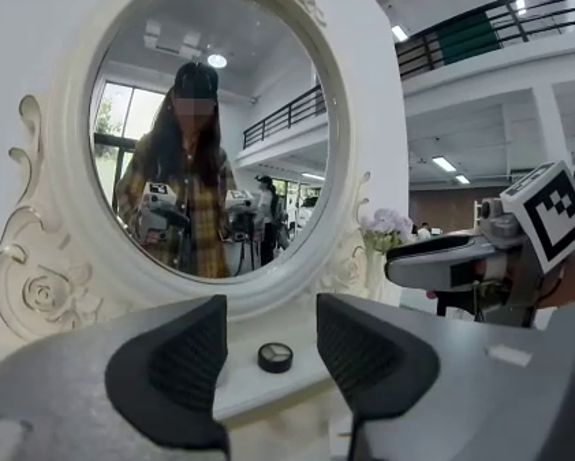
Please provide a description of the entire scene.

A white vanity with an ornate oval mirror stands in a large indoor space with an upper level and railings, and a small round black item rests on its surface between two dark gripper jaws. The mirror reflects a person with long dark hair in a plaid shirt holding gripper devices. At the right, another gripper bearing a black-and-white square marker is visible near some pale purple flowers.

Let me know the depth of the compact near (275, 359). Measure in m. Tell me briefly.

Roughly 0.270 metres from the viewpoint.

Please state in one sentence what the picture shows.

The picture shows a gripper's view of a white vanity with an ornate mirror, in which a person holding gripper devices is reflected.

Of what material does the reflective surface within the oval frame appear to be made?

It appears to be made of mirrored glass.

